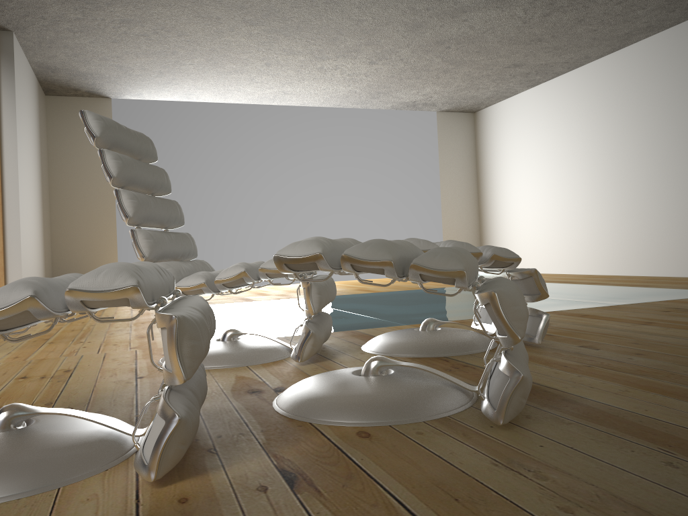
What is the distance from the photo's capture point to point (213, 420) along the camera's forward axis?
1453 mm

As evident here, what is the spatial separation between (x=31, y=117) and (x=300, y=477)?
6084 mm

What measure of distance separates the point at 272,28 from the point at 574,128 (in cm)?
388

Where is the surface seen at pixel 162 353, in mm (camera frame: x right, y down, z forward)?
(-777, 486, 2547)

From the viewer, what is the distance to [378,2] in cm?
492

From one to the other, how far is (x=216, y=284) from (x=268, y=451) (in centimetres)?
102

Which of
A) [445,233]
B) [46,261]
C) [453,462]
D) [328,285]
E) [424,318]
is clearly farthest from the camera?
[445,233]

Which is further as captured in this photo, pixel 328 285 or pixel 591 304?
pixel 591 304

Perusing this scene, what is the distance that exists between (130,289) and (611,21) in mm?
5807

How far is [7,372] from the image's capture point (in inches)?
89.2

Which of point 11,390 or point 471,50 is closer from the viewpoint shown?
point 11,390

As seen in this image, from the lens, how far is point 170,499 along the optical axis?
0.99m

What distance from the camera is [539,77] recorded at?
7385 mm

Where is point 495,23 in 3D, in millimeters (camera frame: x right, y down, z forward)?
(1405, -2006, 5524)

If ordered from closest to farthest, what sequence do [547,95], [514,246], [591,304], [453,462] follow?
1. [453,462]
2. [591,304]
3. [547,95]
4. [514,246]

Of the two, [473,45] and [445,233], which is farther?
[445,233]

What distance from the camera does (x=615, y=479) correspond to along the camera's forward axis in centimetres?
98

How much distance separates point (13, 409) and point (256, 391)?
2.23 ft

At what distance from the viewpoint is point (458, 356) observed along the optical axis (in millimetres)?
2156

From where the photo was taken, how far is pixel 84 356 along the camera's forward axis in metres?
2.58

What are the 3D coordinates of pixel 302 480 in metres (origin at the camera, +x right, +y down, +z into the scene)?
(-0.07, 0.42, 1.04)

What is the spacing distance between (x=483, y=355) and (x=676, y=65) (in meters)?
5.02

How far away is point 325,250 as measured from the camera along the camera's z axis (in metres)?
1.40
